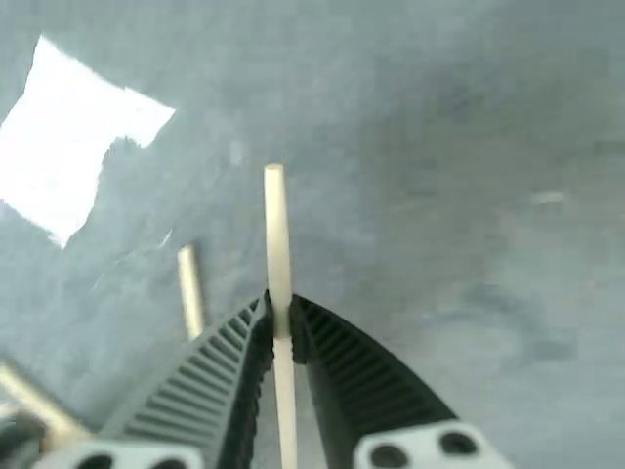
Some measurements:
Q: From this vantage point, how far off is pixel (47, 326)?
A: Depth: 0.206 m.
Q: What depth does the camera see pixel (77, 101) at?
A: Roughly 0.165 m.
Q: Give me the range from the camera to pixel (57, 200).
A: The camera is 0.181 m from pixel (57, 200).
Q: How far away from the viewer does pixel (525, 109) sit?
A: Depth: 0.176 m.
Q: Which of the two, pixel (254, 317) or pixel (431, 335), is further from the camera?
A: The farther one is pixel (431, 335).
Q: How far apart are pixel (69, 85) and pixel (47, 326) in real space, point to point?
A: That's roughly 0.112 m.
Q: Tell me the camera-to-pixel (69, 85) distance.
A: About 0.163 m.
